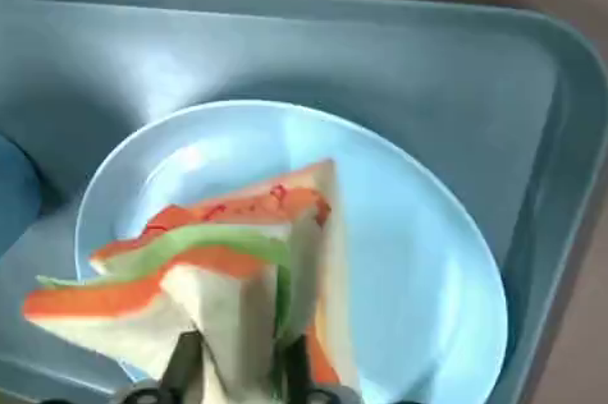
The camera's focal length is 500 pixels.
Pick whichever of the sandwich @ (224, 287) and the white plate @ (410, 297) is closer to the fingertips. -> The sandwich.
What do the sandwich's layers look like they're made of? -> Felt or a similar soft fabric
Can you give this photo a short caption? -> Gripper handling a toy sandwich
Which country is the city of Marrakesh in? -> Marrakesh is in Morocco.
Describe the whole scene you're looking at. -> My dark gripper is at a soft-looking toy sandwich with white, orange and green layers. Beneath it is a round, pale blue plate on a blue-gray tray. Part of another blue object shows at the left edge, and a brownish surface is visible beyond the tray.
